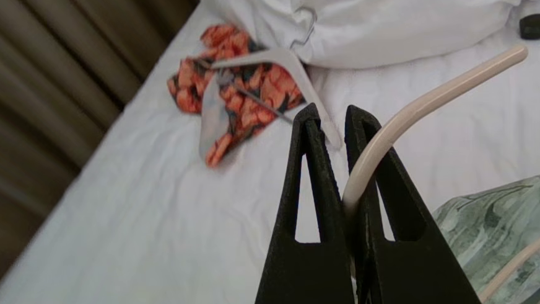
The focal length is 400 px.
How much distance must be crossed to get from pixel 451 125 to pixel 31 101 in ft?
4.42

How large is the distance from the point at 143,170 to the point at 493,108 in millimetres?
746

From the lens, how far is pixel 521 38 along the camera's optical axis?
723 millimetres

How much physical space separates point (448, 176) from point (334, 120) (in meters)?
0.26

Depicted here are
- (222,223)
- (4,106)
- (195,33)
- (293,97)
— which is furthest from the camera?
(4,106)

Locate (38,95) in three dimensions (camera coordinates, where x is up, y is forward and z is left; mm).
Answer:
(196, 1425, 794)

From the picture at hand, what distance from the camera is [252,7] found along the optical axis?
947 millimetres

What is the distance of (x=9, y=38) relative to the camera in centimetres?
138.4

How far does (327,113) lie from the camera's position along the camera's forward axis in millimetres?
806

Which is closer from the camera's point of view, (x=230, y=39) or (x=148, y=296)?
(x=148, y=296)

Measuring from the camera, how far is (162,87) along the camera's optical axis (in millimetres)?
1107

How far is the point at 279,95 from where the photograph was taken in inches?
34.56

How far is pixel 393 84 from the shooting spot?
793 mm

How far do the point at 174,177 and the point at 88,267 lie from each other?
0.24m

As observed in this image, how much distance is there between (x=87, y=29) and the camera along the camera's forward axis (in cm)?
153.8

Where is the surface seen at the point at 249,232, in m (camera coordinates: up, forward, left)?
(-0.144, 0.723, 0.035)

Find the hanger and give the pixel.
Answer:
[435, 98]

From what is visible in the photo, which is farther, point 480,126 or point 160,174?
point 160,174
